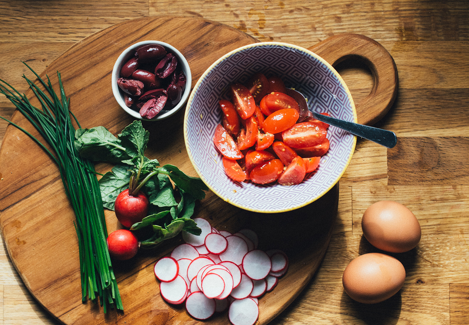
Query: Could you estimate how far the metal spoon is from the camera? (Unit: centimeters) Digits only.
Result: 34.9
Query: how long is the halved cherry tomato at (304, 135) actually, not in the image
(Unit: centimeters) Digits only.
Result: 4.0
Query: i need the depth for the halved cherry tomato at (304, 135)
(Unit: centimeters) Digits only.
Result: 35.6
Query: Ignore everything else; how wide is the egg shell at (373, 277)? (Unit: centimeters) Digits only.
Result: 4.8
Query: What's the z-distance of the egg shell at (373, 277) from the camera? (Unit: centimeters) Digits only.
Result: 37.4
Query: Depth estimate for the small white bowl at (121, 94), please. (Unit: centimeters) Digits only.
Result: 37.6
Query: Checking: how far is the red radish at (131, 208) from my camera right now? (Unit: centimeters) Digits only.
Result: 36.8
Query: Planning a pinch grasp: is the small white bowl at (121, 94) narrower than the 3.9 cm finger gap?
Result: No.
